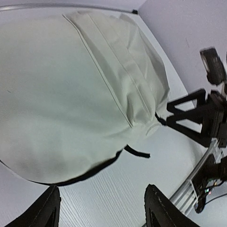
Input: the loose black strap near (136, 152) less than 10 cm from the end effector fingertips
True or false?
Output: False.
